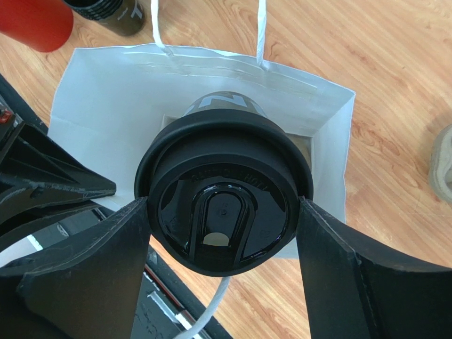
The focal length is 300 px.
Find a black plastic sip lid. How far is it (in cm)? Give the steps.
Position in the image: (224, 175)
Edge pixels: (169, 125), (276, 252)
Apparent size = sqrt((276 - 169)^2 + (252 - 125)^2) = 166 px
True size: about 8.0 cm
Distance = focal length * true size / apparent size = 300 * 8.0 / 166 = 14.5 cm
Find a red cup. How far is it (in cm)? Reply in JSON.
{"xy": [34, 21], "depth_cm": 47.2}
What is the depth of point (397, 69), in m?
0.44
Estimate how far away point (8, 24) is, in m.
0.45
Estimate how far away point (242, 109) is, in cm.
14.9
